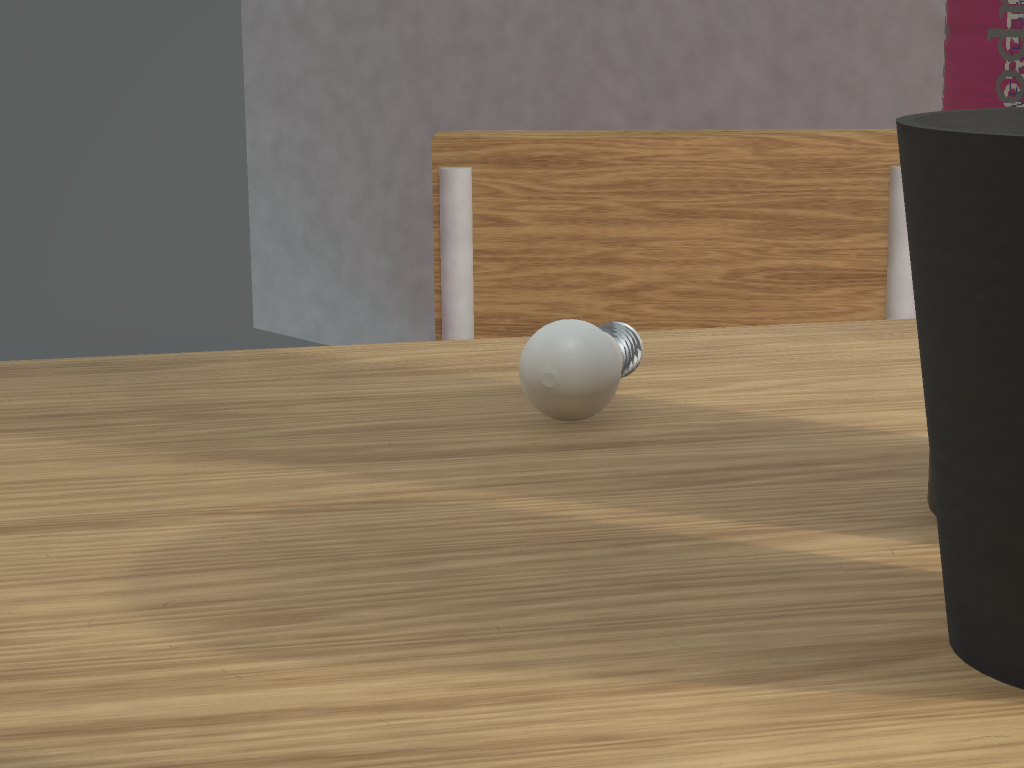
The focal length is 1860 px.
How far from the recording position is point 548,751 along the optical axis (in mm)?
296

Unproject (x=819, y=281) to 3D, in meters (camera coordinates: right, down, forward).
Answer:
(0.261, -0.087, 1.582)

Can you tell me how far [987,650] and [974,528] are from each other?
0.074 feet

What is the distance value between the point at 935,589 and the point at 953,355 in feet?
0.249

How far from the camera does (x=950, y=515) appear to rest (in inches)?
12.90

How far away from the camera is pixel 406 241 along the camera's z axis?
487.3 centimetres

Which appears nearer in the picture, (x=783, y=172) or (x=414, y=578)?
(x=414, y=578)

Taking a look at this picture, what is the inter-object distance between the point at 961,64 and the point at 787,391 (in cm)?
17.5

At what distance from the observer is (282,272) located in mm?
5344

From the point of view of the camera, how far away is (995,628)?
32.2 cm

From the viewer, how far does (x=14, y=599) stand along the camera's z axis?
374 millimetres

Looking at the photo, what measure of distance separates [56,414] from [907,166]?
0.985 feet

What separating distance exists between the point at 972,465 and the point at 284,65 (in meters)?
5.004

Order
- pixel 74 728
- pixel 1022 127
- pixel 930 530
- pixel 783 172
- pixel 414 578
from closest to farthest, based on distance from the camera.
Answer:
1. pixel 74 728
2. pixel 1022 127
3. pixel 414 578
4. pixel 930 530
5. pixel 783 172

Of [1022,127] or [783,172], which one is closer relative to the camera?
[1022,127]

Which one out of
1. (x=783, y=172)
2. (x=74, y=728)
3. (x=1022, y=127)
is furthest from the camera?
(x=783, y=172)

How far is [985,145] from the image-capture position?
11.65 inches

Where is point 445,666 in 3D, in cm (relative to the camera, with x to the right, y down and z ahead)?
(-1.2, 5.1, 33.4)

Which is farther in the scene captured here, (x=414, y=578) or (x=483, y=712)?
(x=414, y=578)

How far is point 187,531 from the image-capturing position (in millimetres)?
420

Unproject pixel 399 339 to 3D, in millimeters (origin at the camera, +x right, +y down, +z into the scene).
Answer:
(-300, -119, 4958)

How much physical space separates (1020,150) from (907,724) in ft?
0.311

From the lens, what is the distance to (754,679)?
1.071ft
